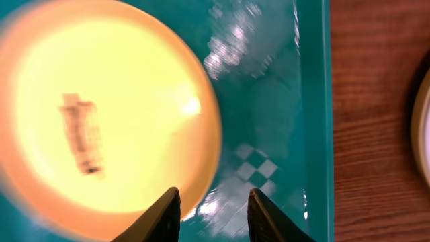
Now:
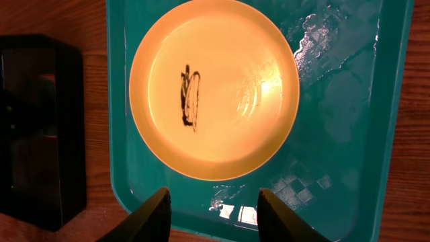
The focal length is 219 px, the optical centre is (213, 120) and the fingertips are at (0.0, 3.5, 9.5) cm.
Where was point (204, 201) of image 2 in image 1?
out of view
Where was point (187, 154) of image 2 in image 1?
[100, 208]
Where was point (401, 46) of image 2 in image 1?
[324, 42]
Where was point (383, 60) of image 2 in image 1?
[308, 60]
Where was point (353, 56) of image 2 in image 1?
[275, 58]
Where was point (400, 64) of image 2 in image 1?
[327, 64]
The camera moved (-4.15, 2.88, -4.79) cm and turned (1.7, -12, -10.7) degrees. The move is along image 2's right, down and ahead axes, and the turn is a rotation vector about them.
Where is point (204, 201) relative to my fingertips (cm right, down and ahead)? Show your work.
Match in image 1: out of view, so can't triangulate
Depth by eye ≈ 26.4 cm
Right of the camera = (x - centre x) · depth / focal length = (204 - 213) · 26.4 / 219 = -1.1 cm
Down from the camera = (y - centre y) · depth / focal length = (201 - 120) · 26.4 / 219 = 9.8 cm
Offset = (right, down, depth) - fingertips = (-1.1, 9.8, 26.4) - (0.0, 3.5, 9.5) = (-1.1, 6.3, 16.9) cm
Is that point where the fingertips would close? no
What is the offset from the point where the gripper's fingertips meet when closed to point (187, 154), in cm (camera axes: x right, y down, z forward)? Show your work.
Match in image 1: (100, 208)
Lens distortion: small
Without the rotation = (100, 208) rotated by (-1.7, 12, 10.7) degrees = (139, 191)
Shift in x = 139 - 187 = -48 px
Pixels from centre = 139 - 213 = -74 px
Depth = (focal length · move right - pixels from centre · move ahead) / shift = (219 · (-4.15) - (-74) · (-4.79)) / (-48) = (-908.85 - 354.46) / (-48) = -1263.31 / (-48) = 26.3 cm
Right of the camera ≈ -3.0 cm
Down from the camera ≈ 4.2 cm
Offset = (right, down, depth) - fingertips = (-3.0, 4.2, 26.3) - (0.0, 3.5, 9.5) = (-3.0, 0.7, 16.8) cm
Is that point where the fingertips would close? no
